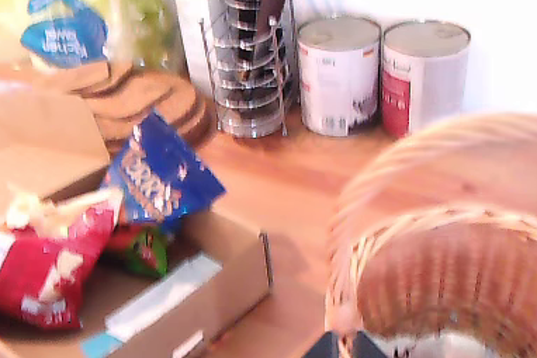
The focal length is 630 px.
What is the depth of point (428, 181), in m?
0.69
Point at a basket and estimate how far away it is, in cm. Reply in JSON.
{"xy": [498, 271], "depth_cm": 46.4}
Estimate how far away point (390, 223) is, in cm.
43.9
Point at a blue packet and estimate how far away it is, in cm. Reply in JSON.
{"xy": [163, 179], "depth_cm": 53.7}
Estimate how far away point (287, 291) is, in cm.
56.3
